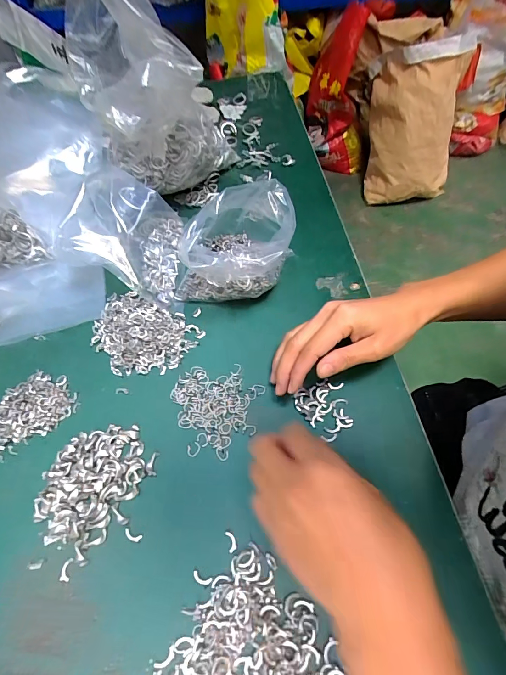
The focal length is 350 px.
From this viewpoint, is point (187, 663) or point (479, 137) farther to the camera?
point (479, 137)

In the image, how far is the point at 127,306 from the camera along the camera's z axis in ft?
1.197

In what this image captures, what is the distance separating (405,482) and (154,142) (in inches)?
16.54

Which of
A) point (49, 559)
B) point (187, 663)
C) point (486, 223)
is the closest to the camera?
point (187, 663)

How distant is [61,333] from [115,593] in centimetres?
24.5

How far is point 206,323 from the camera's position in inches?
14.23

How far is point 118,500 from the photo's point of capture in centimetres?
28.2

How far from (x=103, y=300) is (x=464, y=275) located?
36.8cm

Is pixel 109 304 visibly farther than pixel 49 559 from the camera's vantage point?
Yes

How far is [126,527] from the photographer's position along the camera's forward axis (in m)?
0.273

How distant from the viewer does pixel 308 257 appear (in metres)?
0.400

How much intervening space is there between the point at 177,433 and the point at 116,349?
10.6 cm

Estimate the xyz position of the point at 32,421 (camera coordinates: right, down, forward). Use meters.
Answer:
(-0.198, 0.076, 0.315)

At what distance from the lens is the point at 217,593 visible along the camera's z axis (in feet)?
0.816

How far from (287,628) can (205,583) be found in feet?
0.204

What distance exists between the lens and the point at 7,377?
34.3 cm

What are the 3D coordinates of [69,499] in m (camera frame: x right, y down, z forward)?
(-0.147, 0.129, 0.280)

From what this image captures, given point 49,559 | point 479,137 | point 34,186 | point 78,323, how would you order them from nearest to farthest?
1. point 49,559
2. point 78,323
3. point 34,186
4. point 479,137

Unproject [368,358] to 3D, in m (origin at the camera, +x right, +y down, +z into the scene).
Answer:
(0.094, 0.017, 0.286)

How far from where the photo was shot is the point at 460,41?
119.2 cm

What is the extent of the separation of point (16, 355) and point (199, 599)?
0.934 feet

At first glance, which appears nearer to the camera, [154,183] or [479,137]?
[154,183]

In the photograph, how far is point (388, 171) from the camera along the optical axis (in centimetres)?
133.9
